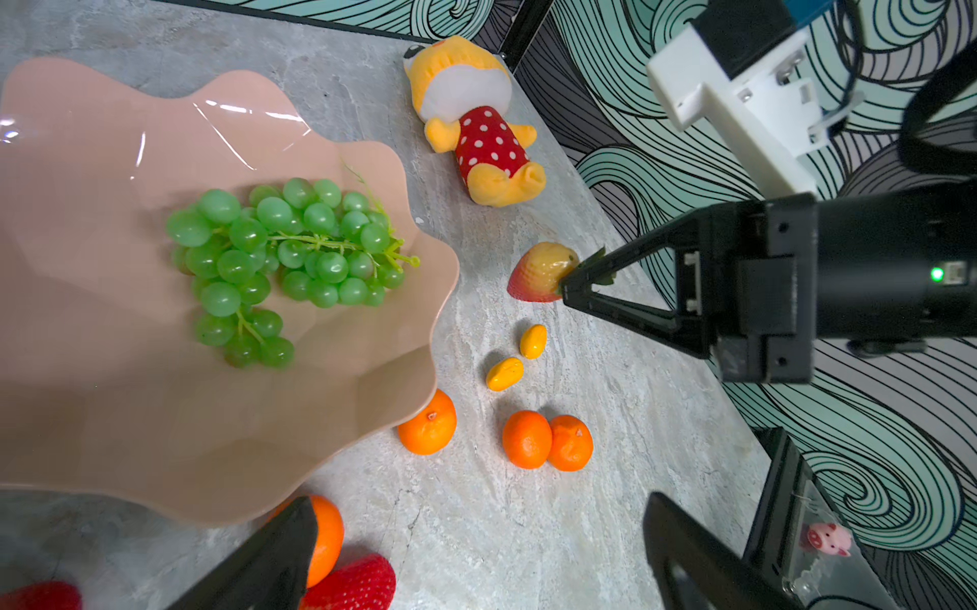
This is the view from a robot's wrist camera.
Q1. Identify which is larger in the physical world, the yellow plush toy or the tangerine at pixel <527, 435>.
A1. yellow plush toy

Q2. Toward the fruit bowl at pixel <130, 418>: must the strawberry at pixel <361, 585> shift left or right in the frame?
A2. left

Q3. Judging by the photo, is the fruit bowl at pixel <130, 418> more to the left or more to the right than the yellow plush toy?
A3. left

Q4. Which way, up or down in the image, would the tangerine have to slide to end up at the yellow plush toy?
A4. up

Q5. Left or right: which way does the tangerine travel to reach the strawberry at pixel <361, 585> in this shot?
A5. left

Q6. Against the strawberry at pixel <361, 585> as a reference, what is the depth of the yellow plush toy relative to the camera? Answer farther or closer.
A6. farther

Q7. In camera depth, does carrying the tangerine to the fruit bowl at pixel <130, 418> take it farther from the lens or closer to the lens?
A7. closer

Q8. To head to the fruit bowl at pixel <130, 418>, should the strawberry at pixel <361, 585> move down or up in the image?
A8. up

